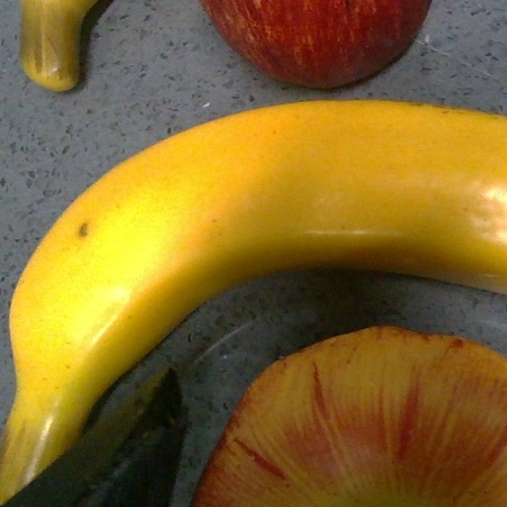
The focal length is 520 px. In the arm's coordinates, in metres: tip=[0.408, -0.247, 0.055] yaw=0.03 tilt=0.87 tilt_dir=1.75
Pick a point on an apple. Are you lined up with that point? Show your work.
Apple: at (407, 467)
Where the gripper would land if it went straight down: (372, 374)
Offset right in the image ≈ 0.006 m
Offset up in the image ≈ -0.016 m
Image right, in the arm's axes = (cos(yaw), sin(yaw)) = (cos(0.03), sin(0.03)) = (1.000, 0.030)
Image up, in the arm's axes = (-sin(yaw), cos(yaw)) = (-0.030, 1.000)
Move = offset right × image right + offset up × image up = 0.006 × (1.000, 0.030) + (-0.016) × (-0.030, 1.000) = (0.006, -0.016) m
New position = tip + move = (0.408, -0.247) + (0.006, -0.016) = (0.414, -0.263) m
Length of the move = √(0.006² + (-0.016)²) = 0.017 m
Lined up (within 0.02 m)? 0.017 < 0.02, so yes
